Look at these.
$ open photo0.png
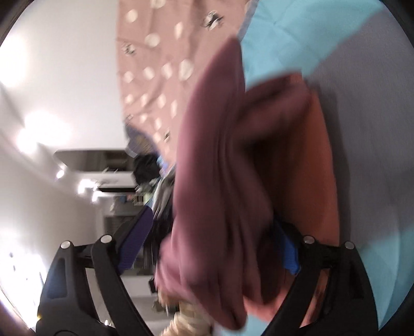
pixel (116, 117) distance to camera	123.7 centimeters
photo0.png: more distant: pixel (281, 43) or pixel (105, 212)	pixel (105, 212)
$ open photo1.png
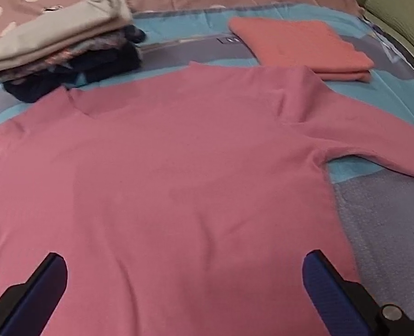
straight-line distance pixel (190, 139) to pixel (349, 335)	25.3 centimeters
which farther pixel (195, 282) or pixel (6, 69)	pixel (6, 69)
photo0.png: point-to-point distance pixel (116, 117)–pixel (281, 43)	144.2 centimeters
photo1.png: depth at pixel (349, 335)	6.8 centimeters
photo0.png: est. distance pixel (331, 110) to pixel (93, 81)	130.2 centimeters
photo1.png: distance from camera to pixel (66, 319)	18.1 centimeters
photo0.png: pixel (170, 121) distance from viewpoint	71.8 centimeters
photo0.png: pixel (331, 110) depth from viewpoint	10.0 centimeters
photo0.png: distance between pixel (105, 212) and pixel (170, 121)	517.9 centimeters
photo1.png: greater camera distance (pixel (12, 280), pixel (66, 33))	pixel (66, 33)
